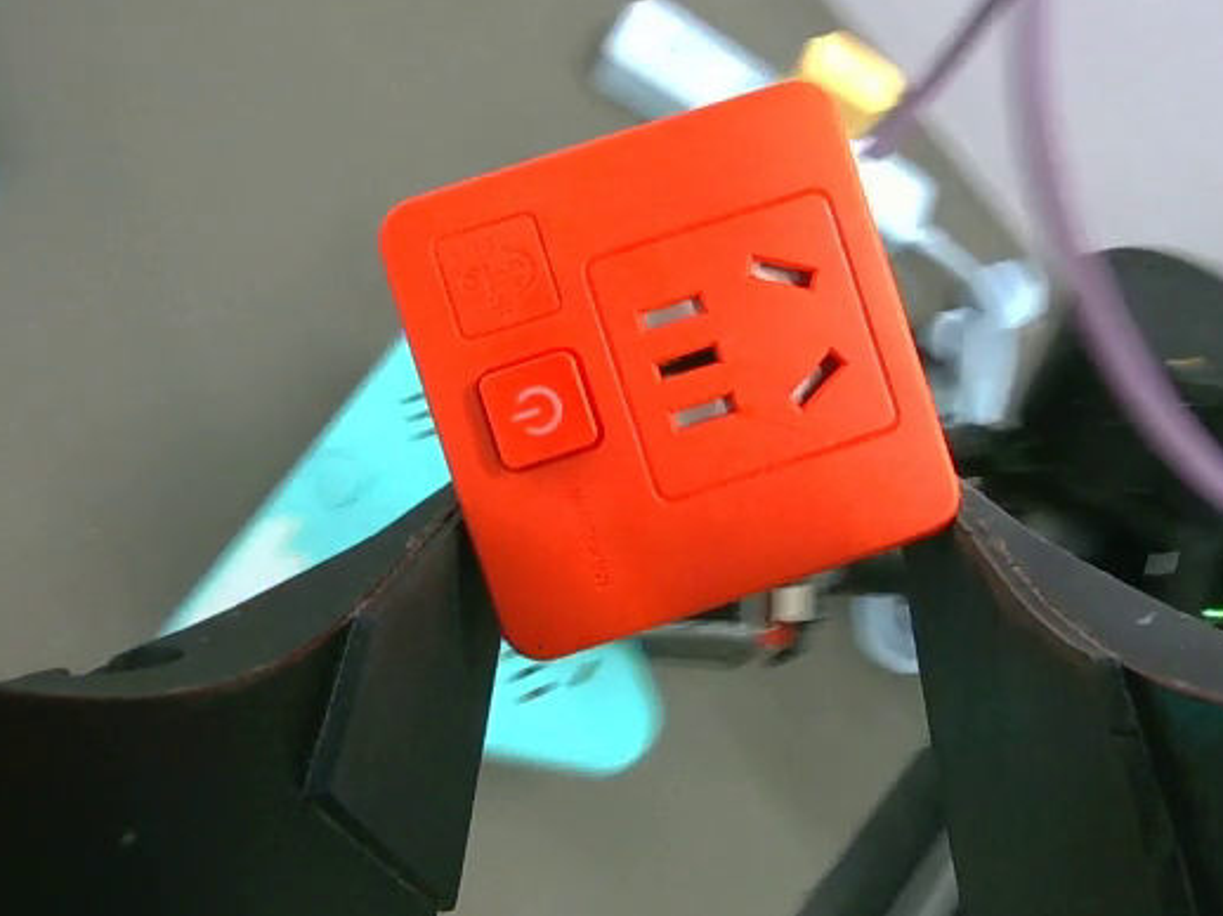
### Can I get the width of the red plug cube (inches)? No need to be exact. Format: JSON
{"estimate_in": 2}

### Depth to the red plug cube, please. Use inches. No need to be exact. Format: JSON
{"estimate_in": 4}

